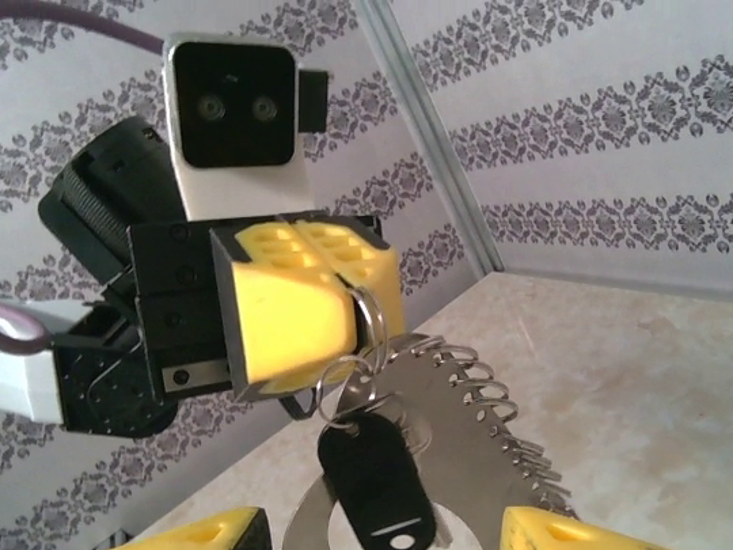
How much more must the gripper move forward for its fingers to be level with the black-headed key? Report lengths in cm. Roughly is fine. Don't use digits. five centimetres
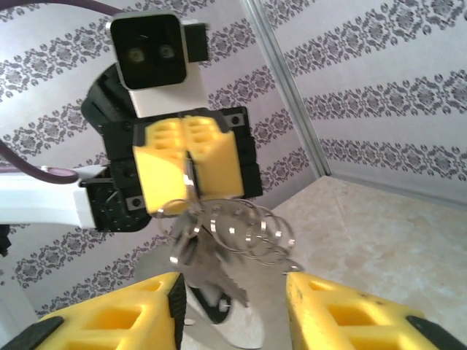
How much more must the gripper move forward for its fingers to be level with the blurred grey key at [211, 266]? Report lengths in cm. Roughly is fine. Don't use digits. two centimetres
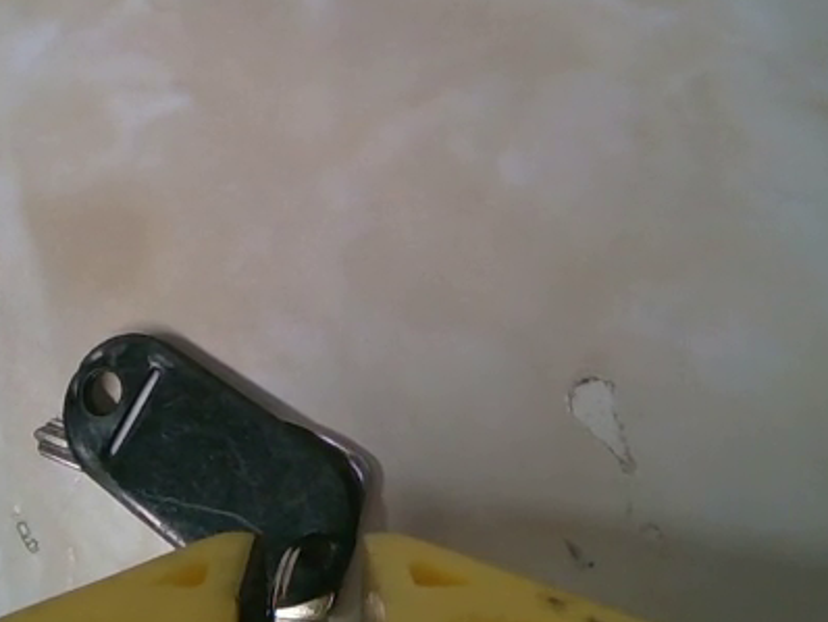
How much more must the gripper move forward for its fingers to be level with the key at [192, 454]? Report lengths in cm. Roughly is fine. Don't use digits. two centimetres
